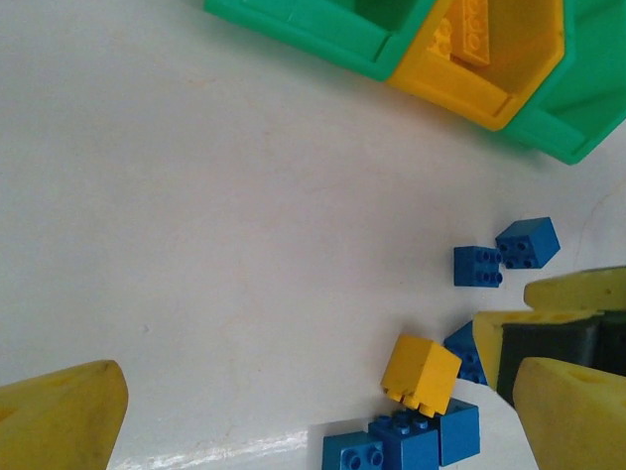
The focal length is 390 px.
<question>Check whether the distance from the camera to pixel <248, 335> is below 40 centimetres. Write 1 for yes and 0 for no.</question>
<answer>1</answer>
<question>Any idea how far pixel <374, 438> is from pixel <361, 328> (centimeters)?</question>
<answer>around 6.8 centimetres</answer>
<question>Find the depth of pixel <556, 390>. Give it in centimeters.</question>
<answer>around 7.9 centimetres</answer>
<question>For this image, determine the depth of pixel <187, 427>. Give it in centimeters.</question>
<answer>around 20.0 centimetres</answer>
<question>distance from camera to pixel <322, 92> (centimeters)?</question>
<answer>around 26.4 centimetres</answer>
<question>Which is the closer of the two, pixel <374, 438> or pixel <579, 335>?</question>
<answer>pixel <579, 335></answer>
